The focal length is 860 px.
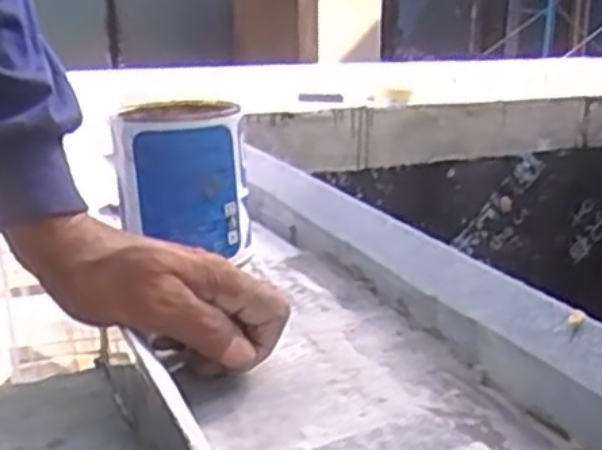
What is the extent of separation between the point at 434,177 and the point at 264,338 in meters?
1.337

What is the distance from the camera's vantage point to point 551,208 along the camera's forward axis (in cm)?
186.2

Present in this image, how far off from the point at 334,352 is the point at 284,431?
98mm

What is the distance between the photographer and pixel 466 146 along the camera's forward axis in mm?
1708

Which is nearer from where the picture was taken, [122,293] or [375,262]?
[122,293]

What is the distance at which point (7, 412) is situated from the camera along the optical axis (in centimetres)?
46.6

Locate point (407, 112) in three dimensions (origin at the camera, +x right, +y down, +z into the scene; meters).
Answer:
(0.201, -0.211, 1.616)

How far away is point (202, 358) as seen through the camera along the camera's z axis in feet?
1.613

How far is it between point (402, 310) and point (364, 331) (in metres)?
0.040

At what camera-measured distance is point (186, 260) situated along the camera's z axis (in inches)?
18.15

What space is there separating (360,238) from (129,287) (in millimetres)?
253

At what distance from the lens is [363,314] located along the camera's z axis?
586mm

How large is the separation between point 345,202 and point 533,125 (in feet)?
4.072

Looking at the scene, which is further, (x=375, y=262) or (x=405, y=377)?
(x=375, y=262)

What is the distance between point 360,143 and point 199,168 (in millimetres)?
993

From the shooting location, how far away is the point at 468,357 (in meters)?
0.509

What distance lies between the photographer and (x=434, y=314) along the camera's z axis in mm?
548

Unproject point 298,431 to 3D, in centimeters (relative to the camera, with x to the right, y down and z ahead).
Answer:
(-0.1, 10.7, 44.2)

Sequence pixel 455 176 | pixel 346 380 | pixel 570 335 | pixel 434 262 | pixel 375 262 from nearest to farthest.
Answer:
pixel 570 335, pixel 346 380, pixel 434 262, pixel 375 262, pixel 455 176

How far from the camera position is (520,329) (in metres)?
0.466

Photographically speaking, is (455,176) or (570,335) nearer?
(570,335)

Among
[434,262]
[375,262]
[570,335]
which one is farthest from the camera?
[375,262]

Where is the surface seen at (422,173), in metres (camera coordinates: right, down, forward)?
(0.254, -0.107, 1.786)
